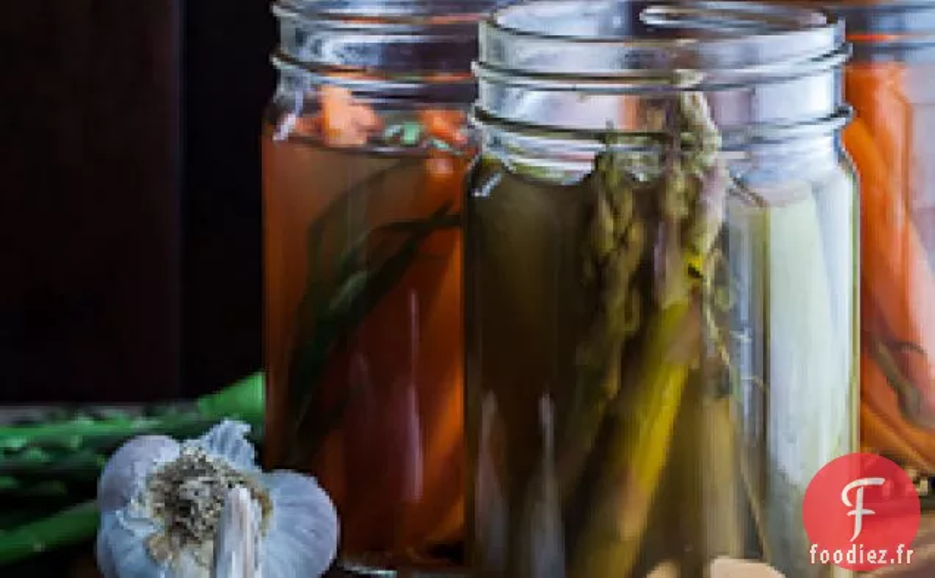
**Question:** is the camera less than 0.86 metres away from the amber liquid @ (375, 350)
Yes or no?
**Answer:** Yes

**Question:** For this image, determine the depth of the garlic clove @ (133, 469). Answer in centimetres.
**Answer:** 53.3 centimetres

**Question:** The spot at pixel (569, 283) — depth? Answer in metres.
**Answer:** 0.485 metres

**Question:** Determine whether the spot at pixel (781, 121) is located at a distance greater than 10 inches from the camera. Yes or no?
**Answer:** Yes

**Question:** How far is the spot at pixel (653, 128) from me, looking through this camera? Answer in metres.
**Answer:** 0.482 metres

